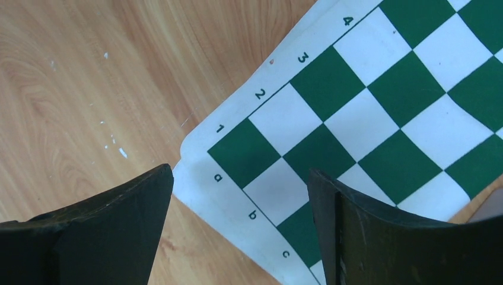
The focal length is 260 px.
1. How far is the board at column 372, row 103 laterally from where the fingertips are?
right 9 cm
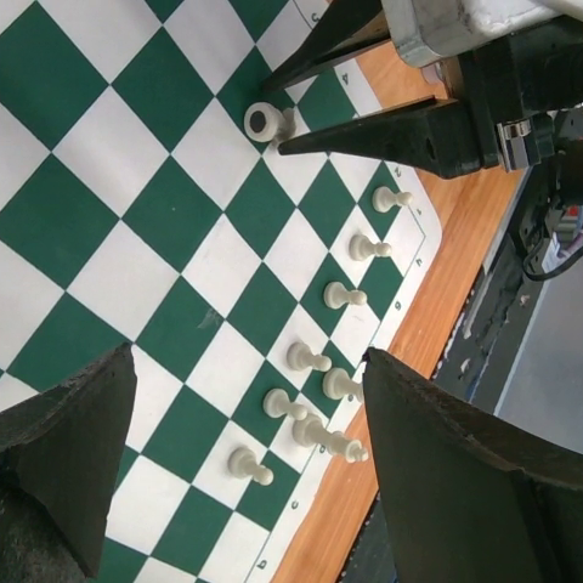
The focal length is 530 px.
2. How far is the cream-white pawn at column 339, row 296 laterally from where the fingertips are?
right 5 cm
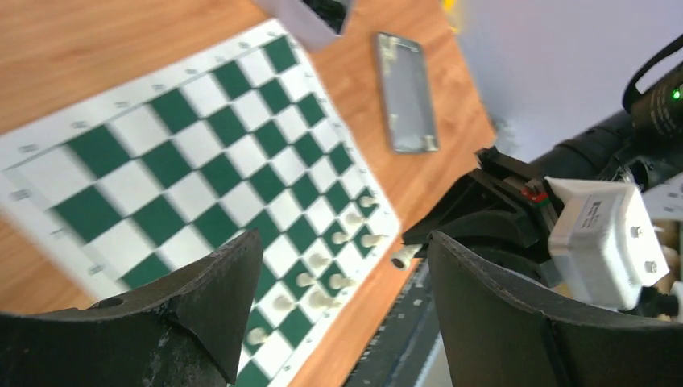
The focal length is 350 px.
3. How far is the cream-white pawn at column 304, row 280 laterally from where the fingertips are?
left 5 cm
